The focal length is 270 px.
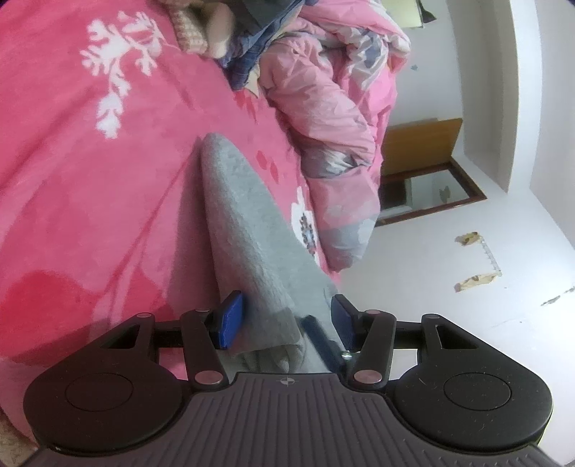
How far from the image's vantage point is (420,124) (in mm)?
2230

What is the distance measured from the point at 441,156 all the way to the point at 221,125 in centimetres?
300.4

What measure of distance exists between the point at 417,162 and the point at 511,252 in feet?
4.79

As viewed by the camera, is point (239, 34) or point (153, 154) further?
point (239, 34)

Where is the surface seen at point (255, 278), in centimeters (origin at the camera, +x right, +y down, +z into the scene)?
(-1.9, 2.3, 14.6)

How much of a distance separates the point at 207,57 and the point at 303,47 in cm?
38.3

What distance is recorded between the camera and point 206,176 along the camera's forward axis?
205 millimetres

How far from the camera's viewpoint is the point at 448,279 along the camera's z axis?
5.879 ft

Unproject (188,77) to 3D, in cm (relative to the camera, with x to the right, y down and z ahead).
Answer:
(-10.7, -17.0, 23.7)

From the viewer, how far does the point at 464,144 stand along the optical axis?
252.7cm

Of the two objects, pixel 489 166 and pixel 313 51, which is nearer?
pixel 313 51

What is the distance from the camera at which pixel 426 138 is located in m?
2.35

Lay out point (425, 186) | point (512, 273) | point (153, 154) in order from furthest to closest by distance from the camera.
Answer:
point (425, 186) → point (512, 273) → point (153, 154)

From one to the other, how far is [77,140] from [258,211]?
8.22 inches

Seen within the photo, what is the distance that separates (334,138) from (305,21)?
0.35 metres

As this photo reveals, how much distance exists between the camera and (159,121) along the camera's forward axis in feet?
0.57

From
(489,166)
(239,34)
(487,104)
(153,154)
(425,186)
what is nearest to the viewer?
(153,154)

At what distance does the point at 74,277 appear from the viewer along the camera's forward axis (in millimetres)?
87

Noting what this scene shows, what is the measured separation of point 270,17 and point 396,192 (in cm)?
314.2

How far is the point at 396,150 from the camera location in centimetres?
252.4

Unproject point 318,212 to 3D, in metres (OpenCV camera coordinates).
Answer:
(0.091, -0.076, 0.836)

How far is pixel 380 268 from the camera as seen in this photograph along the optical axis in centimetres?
210.1

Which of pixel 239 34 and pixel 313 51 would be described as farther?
pixel 313 51
